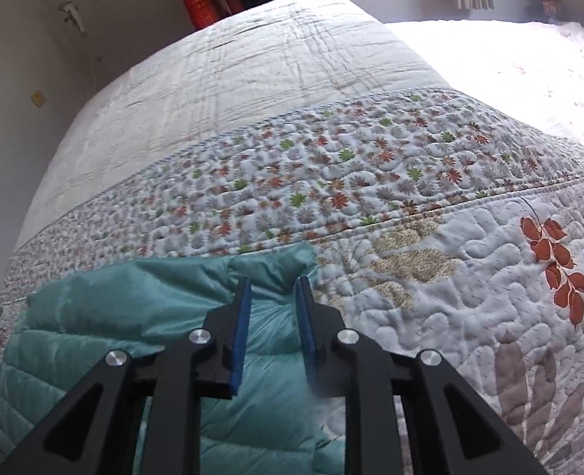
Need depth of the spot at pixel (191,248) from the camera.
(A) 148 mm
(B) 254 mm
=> (B)
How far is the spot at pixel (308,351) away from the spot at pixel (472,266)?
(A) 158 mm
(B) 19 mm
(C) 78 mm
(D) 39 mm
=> (A)
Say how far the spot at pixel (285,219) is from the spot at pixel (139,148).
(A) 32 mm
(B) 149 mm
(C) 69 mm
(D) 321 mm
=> (D)
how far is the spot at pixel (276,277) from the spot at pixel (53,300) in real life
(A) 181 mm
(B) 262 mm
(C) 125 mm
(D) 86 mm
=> (B)
